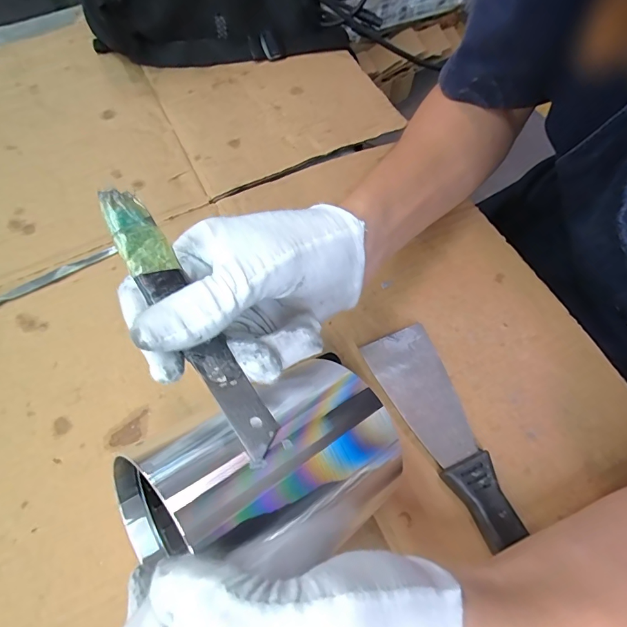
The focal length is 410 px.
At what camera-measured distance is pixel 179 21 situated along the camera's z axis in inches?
16.48

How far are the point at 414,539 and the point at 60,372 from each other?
25.9 cm

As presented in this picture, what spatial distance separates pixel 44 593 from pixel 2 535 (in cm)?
4.4

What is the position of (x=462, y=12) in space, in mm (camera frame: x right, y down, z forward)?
(643, -1300, 1772)

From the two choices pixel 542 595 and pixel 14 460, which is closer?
pixel 542 595

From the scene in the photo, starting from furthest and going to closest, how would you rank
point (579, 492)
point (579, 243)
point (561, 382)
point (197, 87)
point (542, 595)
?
point (197, 87) > point (579, 243) > point (561, 382) > point (579, 492) > point (542, 595)

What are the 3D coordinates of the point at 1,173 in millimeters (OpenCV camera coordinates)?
(-285, -128, 374)

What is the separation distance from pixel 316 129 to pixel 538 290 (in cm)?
24.4

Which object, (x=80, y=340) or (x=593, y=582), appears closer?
(x=593, y=582)

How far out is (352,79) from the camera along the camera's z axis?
42.6cm

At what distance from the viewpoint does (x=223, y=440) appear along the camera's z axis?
0.567 ft

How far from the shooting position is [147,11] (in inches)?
15.93

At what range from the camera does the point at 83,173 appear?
370mm

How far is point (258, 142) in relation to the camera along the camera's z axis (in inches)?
15.20

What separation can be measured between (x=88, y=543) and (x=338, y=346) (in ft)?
0.646

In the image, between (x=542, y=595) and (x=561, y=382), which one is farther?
(x=561, y=382)

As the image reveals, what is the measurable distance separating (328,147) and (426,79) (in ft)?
4.830

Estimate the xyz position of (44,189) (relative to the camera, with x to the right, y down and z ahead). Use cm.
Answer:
(-23.7, -10.9, 36.1)

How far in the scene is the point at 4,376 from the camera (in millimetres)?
289

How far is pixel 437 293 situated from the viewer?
31.1 centimetres

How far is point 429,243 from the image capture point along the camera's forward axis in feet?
1.094

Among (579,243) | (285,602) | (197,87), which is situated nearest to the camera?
(285,602)

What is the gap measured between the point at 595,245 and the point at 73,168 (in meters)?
0.439
